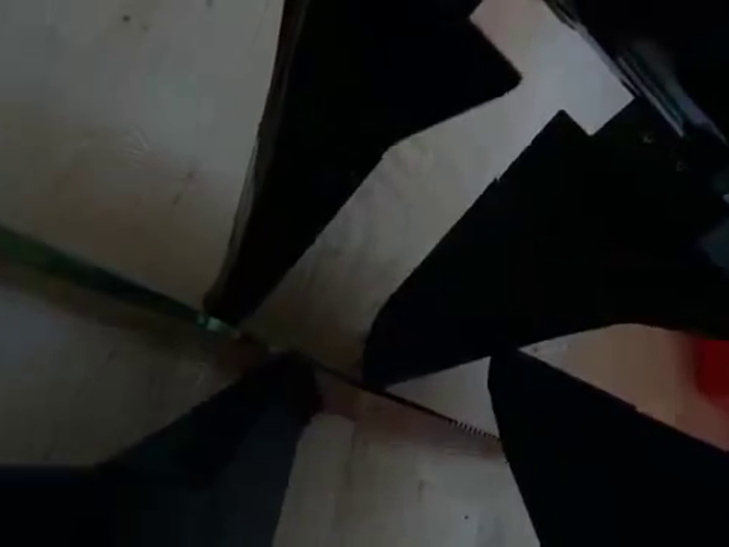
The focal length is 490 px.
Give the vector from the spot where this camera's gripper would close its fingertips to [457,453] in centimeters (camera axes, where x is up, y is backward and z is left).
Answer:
(-2.3, -0.6, -1.6)

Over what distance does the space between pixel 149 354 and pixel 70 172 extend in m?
0.033

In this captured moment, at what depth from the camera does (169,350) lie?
0.081 meters

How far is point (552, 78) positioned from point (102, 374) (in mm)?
165

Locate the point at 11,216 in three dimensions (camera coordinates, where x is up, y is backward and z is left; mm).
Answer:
(9, -72, 54)

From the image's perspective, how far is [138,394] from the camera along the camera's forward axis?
0.077m

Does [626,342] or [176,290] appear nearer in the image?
[176,290]

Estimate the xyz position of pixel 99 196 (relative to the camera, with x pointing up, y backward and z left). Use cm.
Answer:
(1.3, -8.0, 4.4)

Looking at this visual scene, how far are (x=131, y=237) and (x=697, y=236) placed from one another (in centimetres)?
8.5

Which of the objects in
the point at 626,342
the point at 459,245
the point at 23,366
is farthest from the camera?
the point at 626,342

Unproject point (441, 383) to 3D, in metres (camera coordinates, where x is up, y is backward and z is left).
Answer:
(-0.026, -0.116, -0.018)

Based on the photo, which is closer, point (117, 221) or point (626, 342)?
point (117, 221)

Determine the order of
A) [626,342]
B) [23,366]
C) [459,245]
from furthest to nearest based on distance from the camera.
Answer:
1. [626,342]
2. [459,245]
3. [23,366]

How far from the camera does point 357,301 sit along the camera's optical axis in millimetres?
108

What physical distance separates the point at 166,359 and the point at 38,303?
0.82 inches

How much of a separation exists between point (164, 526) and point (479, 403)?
9.1cm

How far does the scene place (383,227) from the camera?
0.116 m

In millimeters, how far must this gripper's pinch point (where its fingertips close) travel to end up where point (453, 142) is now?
64

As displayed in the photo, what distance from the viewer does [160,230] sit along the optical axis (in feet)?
0.277

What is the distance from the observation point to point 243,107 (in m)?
0.102

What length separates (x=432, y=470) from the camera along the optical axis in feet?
0.361

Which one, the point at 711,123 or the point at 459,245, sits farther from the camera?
the point at 459,245

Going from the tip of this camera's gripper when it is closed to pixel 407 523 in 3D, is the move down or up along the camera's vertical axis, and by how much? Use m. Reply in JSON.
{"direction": "down", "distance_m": 0.034}

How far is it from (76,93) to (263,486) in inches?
2.91

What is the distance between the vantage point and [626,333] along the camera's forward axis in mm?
161

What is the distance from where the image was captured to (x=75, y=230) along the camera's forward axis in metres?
0.076

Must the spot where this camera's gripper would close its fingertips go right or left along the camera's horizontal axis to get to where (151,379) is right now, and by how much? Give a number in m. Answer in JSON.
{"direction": "left", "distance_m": 0.040}
